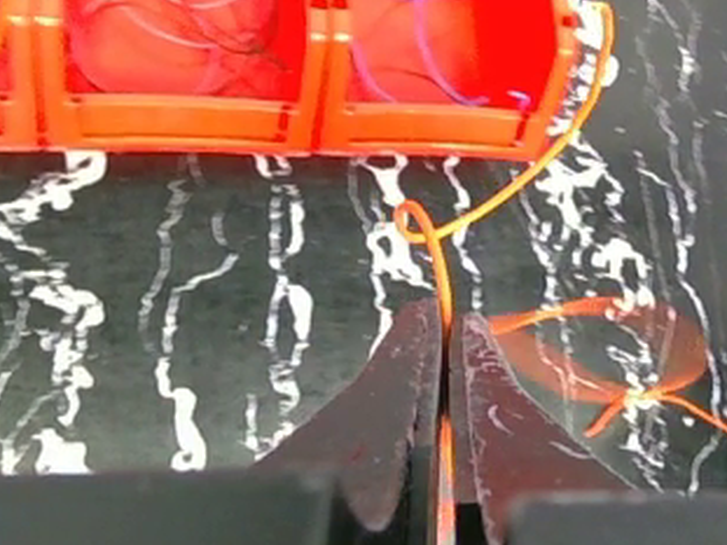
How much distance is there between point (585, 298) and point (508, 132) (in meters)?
0.107

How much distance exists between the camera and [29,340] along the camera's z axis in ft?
1.430

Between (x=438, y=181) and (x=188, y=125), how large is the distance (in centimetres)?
13.8

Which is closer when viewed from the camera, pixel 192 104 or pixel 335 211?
pixel 192 104

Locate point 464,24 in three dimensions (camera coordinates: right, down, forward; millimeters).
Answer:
(56, -139, 501)

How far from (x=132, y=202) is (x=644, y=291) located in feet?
0.918

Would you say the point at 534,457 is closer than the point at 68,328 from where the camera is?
Yes

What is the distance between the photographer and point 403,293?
47.8cm

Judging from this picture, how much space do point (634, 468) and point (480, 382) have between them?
16.53 inches

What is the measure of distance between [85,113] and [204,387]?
13.8cm

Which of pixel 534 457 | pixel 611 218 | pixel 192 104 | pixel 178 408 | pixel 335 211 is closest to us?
pixel 534 457

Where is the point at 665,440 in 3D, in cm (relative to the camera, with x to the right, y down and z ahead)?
(16.8, 9.4, 49.9)

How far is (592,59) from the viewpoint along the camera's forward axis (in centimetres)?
52.1

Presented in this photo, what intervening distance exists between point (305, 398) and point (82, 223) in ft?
0.444

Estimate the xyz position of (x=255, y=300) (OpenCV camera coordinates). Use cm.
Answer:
(-5.2, 1.3, 46.0)

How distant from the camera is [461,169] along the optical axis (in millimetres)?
493

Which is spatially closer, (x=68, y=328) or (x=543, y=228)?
(x=68, y=328)

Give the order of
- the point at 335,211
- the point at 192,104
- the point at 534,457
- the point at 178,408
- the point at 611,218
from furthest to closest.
the point at 611,218 → the point at 335,211 → the point at 178,408 → the point at 192,104 → the point at 534,457

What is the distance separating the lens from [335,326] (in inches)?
18.39

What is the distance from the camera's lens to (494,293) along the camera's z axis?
48.8 centimetres

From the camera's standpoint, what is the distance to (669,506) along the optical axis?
34mm

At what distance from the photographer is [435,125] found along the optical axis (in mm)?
449

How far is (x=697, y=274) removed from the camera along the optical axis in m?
0.517
